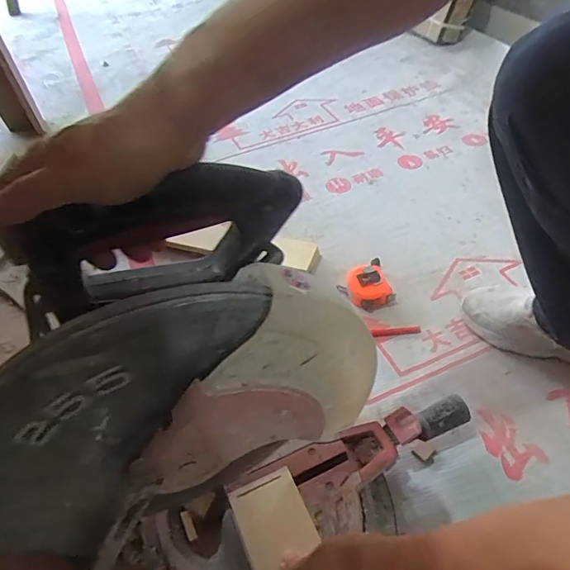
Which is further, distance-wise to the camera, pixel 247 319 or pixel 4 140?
pixel 4 140

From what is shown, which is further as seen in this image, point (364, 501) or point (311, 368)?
point (364, 501)

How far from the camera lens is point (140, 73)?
137.4 cm

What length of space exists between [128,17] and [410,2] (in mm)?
1571

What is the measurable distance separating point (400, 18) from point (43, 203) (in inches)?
9.61

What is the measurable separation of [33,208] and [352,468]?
41.6 centimetres

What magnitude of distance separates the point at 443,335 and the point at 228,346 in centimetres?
50.8

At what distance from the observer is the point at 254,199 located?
339 mm

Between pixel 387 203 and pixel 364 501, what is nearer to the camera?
pixel 364 501

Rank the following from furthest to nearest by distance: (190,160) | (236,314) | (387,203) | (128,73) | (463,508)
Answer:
1. (128,73)
2. (387,203)
3. (463,508)
4. (190,160)
5. (236,314)

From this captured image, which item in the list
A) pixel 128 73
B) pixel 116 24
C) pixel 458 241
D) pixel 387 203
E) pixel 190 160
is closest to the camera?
pixel 190 160

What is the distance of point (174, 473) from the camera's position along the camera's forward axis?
315 mm

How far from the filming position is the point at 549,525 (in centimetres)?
18.4

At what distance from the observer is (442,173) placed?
98.3 centimetres

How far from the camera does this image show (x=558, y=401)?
0.620 metres

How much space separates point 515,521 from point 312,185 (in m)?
0.832

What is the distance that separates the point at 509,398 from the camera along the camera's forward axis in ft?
2.060

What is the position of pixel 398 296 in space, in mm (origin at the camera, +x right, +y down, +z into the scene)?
(185, 20, 758)

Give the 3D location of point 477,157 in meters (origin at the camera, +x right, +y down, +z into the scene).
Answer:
(0.414, -0.275, 1.002)

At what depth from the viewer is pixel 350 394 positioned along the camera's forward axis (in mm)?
353

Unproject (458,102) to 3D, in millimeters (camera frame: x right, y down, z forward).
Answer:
(420, -441, 1122)

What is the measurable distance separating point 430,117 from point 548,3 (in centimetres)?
47.4

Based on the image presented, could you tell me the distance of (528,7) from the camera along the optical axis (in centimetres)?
121.2
